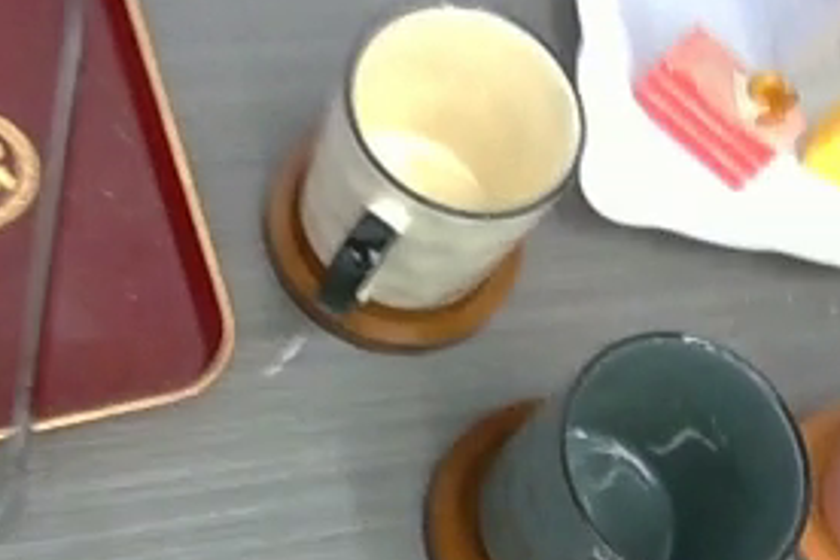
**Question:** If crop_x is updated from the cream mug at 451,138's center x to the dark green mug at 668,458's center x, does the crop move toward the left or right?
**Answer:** right

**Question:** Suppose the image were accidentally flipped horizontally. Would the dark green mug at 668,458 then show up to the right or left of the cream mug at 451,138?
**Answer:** left

